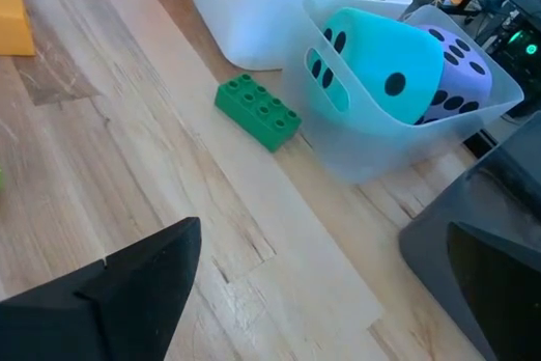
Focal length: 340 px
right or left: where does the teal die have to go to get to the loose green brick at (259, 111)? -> left
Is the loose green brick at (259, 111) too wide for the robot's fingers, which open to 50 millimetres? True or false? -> false
